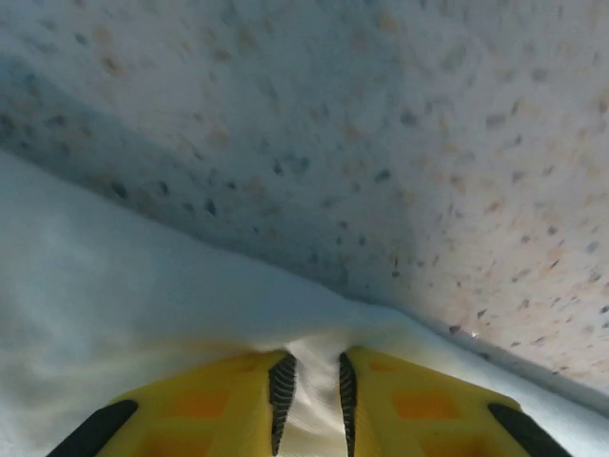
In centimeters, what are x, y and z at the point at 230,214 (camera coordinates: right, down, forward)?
(-1.4, -0.3, 7.3)

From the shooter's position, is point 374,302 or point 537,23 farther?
point 374,302

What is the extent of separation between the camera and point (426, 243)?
0.078 m

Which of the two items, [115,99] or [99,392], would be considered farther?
[99,392]

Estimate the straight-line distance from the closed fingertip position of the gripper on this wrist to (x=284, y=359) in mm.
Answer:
11

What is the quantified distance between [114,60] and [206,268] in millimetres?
41

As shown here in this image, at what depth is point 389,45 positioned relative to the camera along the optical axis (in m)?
0.061

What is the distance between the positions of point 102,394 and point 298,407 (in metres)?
0.052

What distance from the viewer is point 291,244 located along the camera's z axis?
7.6 centimetres

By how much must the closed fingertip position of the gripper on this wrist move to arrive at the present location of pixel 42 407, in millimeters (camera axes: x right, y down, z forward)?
(-69, 12, 1)

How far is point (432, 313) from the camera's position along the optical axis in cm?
8.6

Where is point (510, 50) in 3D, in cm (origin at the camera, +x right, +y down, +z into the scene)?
(3.5, -3.0, 6.2)

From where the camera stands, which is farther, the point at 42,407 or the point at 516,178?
the point at 42,407

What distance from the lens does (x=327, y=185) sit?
2.81 inches

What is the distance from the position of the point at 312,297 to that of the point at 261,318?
1.2cm

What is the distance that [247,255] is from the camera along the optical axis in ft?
0.253

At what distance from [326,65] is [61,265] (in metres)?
0.068

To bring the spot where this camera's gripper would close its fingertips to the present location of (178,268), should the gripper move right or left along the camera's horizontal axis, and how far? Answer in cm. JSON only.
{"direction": "left", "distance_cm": 2.8}

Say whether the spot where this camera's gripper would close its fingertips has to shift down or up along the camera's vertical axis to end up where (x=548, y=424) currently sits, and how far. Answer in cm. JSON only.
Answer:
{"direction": "down", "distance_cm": 2.0}

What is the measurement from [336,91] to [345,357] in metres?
0.057

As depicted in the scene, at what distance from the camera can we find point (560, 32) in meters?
0.061

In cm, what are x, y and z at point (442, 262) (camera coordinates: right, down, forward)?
(3.0, 0.7, 8.0)

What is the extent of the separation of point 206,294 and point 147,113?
38 millimetres

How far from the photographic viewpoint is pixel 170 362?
0.300ft

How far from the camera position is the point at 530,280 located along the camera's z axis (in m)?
0.083
